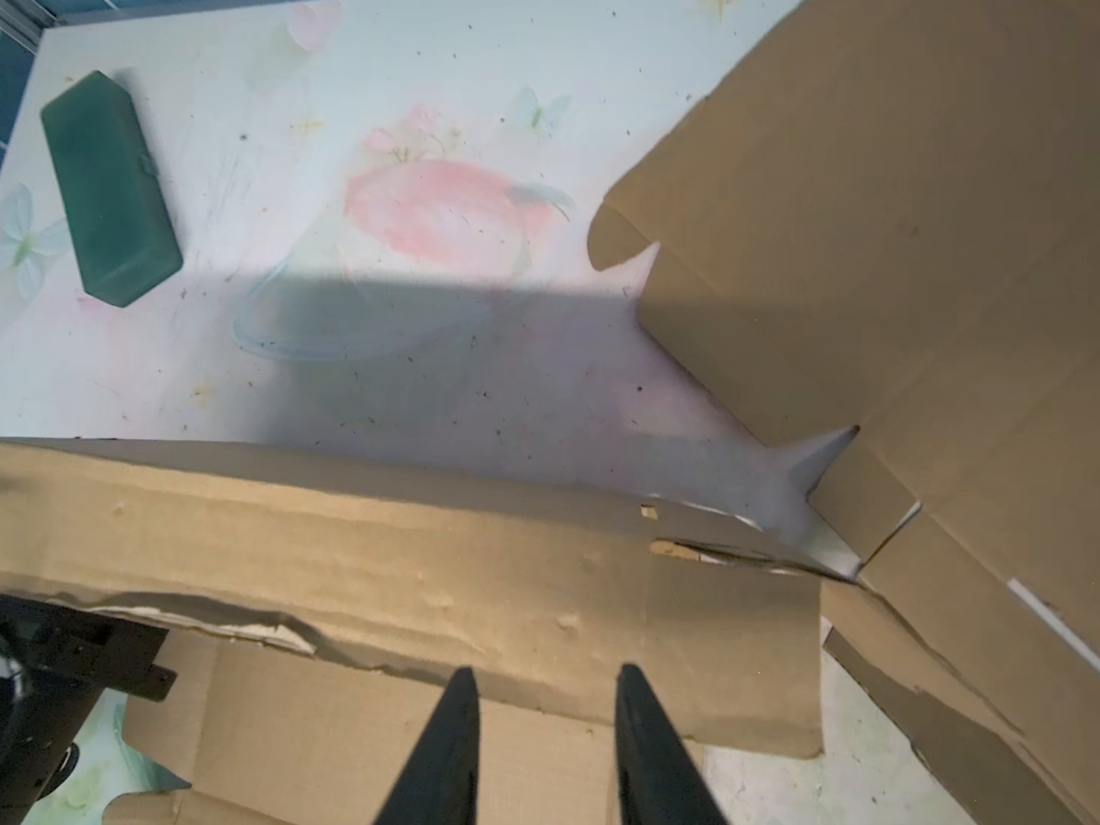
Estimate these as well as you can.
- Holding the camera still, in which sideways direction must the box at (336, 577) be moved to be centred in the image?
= right
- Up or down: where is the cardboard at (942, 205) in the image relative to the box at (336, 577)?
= up
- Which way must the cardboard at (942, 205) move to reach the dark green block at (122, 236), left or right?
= left
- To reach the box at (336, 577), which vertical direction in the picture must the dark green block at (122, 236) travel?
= down
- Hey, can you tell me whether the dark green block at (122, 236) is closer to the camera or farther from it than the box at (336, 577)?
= farther
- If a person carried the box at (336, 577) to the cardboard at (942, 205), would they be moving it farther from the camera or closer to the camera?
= farther
